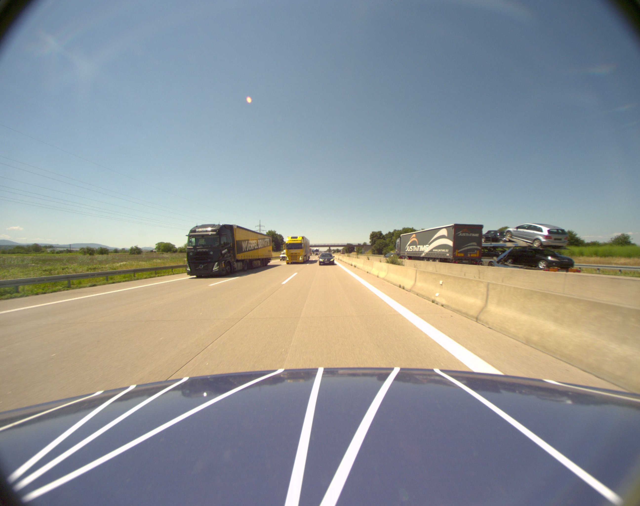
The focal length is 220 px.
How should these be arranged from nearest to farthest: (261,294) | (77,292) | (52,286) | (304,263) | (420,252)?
(261,294), (77,292), (52,286), (420,252), (304,263)

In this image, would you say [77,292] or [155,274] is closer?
[77,292]

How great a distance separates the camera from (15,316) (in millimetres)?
6673

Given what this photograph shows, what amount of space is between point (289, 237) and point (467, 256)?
907 inches

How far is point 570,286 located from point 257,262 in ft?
75.2

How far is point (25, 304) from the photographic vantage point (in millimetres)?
8579

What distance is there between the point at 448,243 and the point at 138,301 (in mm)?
22566

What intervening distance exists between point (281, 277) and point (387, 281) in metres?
7.27

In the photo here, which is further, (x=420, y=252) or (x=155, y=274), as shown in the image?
(x=420, y=252)

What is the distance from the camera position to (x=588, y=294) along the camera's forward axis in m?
4.68

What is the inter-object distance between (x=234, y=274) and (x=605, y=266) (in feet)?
82.8

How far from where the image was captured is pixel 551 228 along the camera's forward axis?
52.4ft

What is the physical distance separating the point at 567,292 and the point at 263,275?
15401 mm

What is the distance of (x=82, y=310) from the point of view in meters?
7.29

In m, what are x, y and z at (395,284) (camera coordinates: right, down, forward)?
(3.22, 1.27, 9.79)

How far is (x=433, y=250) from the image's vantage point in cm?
2372

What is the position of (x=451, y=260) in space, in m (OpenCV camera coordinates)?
(11.74, 0.43, 20.25)

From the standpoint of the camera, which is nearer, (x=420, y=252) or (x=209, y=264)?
(x=209, y=264)

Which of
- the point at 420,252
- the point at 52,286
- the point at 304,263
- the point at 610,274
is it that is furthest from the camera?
the point at 304,263

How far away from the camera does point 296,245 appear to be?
33.0m

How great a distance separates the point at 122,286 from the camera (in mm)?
12891

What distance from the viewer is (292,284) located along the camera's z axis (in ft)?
38.8

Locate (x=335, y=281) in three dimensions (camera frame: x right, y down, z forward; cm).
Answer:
(78, 143, 1246)
